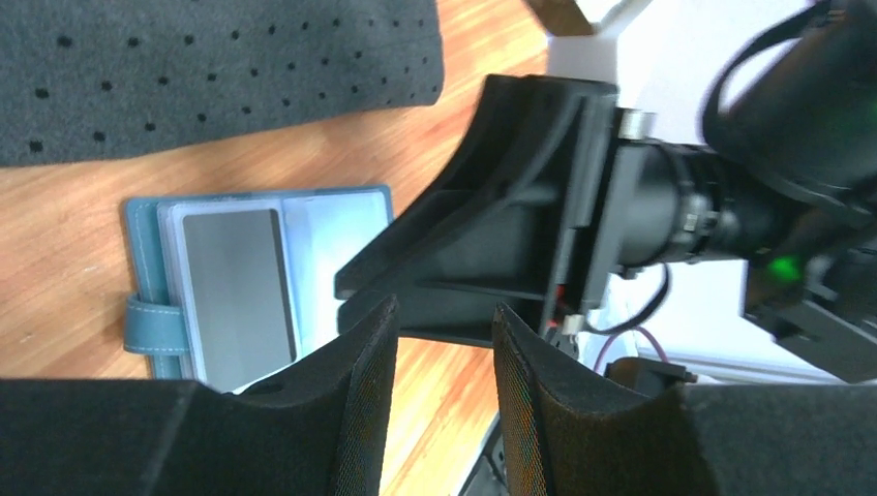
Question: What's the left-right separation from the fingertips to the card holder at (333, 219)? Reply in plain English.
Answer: 6.9 cm to the left to line up with the card holder.

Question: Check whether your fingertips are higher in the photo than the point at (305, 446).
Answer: Yes.

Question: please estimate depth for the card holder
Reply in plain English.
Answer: The camera is 26.7 cm from the card holder.

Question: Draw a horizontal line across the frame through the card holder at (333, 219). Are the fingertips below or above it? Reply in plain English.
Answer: The fingertips appear below the card holder at (333, 219) in the frame.

